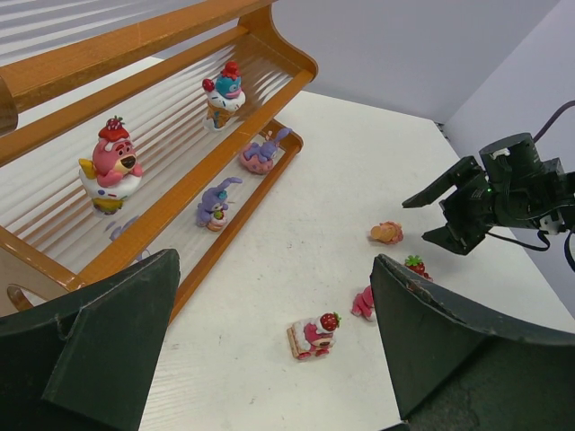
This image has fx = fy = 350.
If tape were laid horizontally from the left edge of the picture, which would it reach using less tape, the purple bunny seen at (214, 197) or the strawberry cake toy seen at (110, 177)?

the strawberry cake toy

If a push sent the purple bunny sliding toward the strawberry cake toy, which direction would it head from the camera's viewpoint, left or right?

left

Switching sharp focus from the strawberry cake toy to the purple bunny, should the focus distance move farther or nearer?

farther

